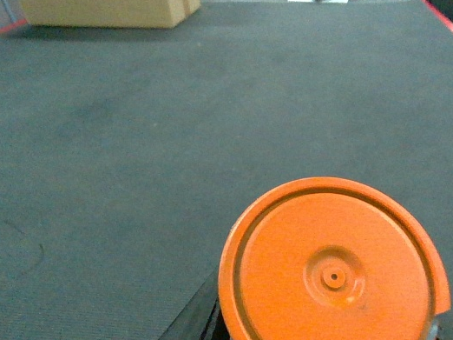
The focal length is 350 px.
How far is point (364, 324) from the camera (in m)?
0.07
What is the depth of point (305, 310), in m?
0.07
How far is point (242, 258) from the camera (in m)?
0.07
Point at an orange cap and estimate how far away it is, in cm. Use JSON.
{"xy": [333, 284], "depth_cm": 6.7}
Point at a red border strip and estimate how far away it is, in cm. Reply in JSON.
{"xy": [21, 23], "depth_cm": 108.1}
